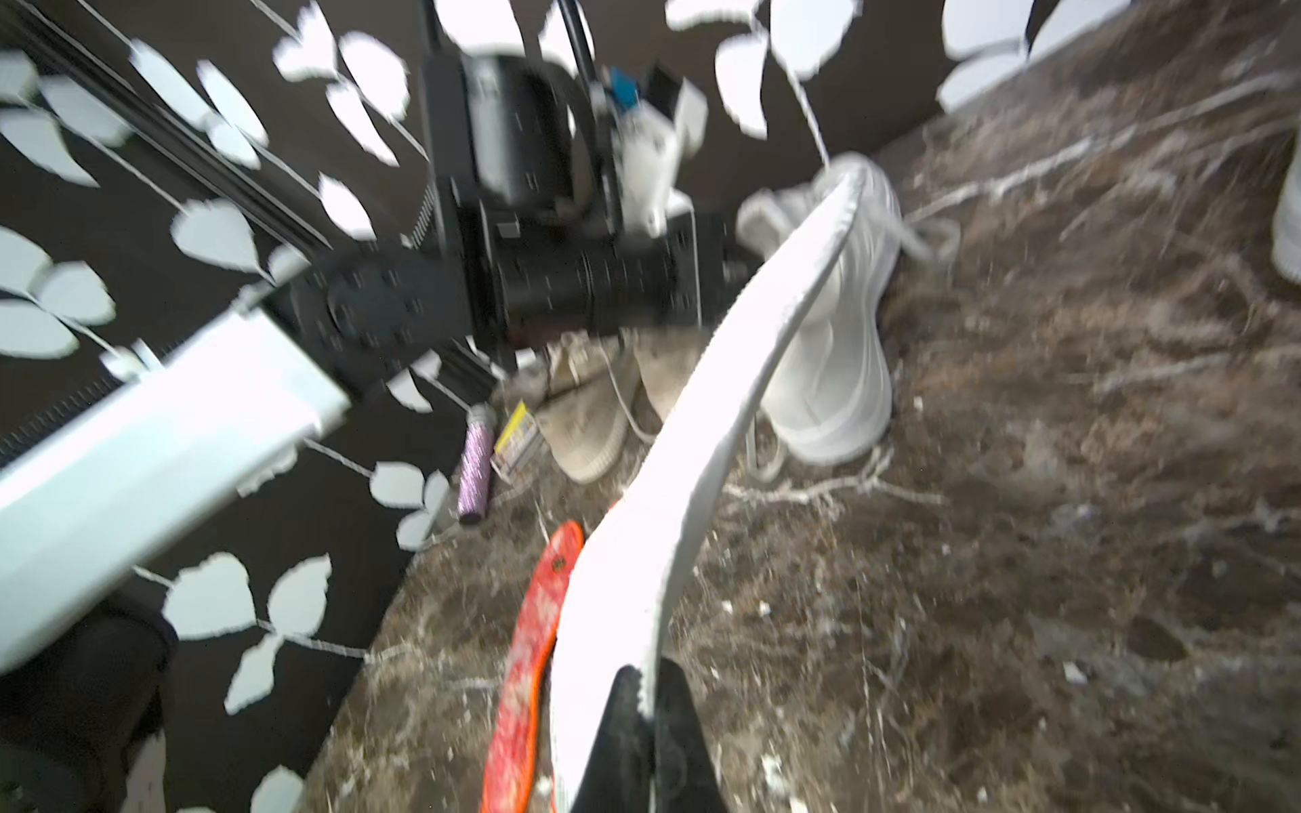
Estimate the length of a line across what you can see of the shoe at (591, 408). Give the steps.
Actual size ≈ 8.9 cm
Opposite edges: (548, 397), (627, 417)
Size in pixels = sqrt((627 - 548)^2 + (417 - 397)^2) = 81 px
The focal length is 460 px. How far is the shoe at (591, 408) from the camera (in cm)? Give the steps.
Depth = focal length * actual size / size in pixels = 460 * 8.9 / 81 = 50.5 cm
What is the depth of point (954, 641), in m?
0.227
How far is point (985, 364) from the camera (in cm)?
28.9
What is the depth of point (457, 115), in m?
0.201
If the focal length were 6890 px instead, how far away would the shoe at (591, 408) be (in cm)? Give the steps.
Depth = focal length * actual size / size in pixels = 6890 * 8.9 / 81 = 757.0 cm
